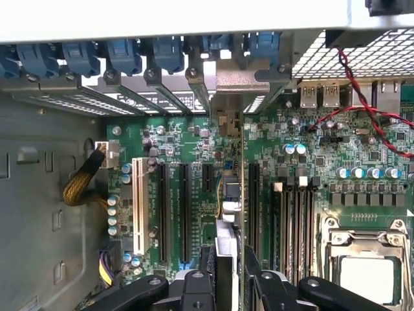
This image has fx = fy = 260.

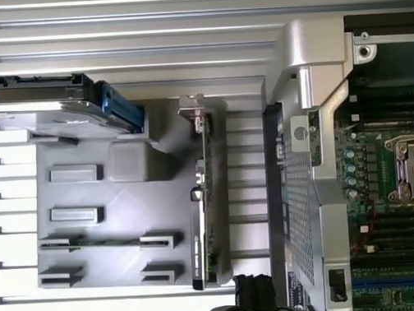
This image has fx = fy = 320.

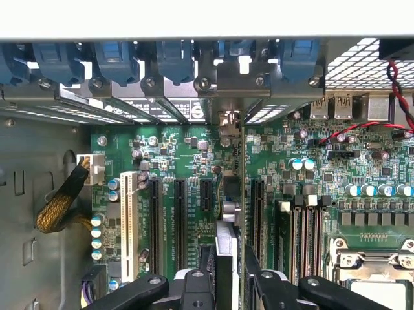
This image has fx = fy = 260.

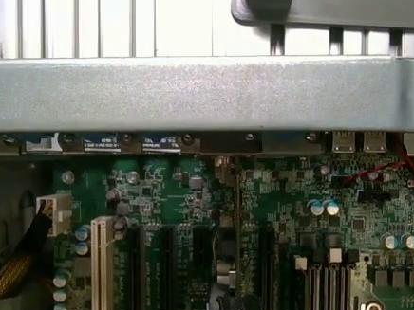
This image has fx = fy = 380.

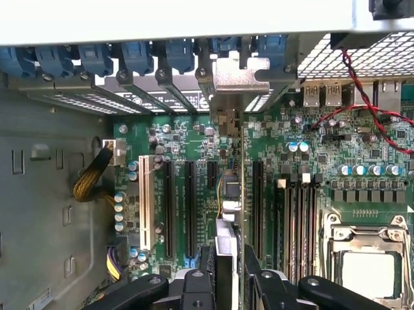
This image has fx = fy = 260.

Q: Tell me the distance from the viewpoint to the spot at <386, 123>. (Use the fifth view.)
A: 21.5 centimeters.
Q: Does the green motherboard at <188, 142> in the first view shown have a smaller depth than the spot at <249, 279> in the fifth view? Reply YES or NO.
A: NO.
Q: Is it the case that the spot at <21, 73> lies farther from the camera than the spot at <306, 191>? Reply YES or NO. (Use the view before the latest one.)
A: NO.
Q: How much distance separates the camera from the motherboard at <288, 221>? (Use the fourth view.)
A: 23.2 centimeters.
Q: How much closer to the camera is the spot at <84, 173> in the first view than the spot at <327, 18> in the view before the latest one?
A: 7.2 centimeters.
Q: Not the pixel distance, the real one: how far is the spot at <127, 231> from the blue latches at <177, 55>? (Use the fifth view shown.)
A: 18.8 centimeters.
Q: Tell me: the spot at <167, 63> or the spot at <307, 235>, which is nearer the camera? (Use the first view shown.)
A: The spot at <167, 63>.
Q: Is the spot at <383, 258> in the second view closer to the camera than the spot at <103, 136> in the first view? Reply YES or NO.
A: NO.
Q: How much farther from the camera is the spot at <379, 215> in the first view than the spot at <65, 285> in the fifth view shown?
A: 3.4 centimeters.
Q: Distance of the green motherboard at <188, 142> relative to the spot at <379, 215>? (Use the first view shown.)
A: 17.9 centimeters.
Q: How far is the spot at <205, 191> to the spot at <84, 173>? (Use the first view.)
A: 9.8 centimeters.
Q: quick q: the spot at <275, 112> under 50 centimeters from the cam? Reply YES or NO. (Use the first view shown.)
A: YES.
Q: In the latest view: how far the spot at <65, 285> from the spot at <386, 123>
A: 28.6 centimeters.
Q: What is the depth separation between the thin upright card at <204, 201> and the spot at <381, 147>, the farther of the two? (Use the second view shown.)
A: 4.7 centimeters.
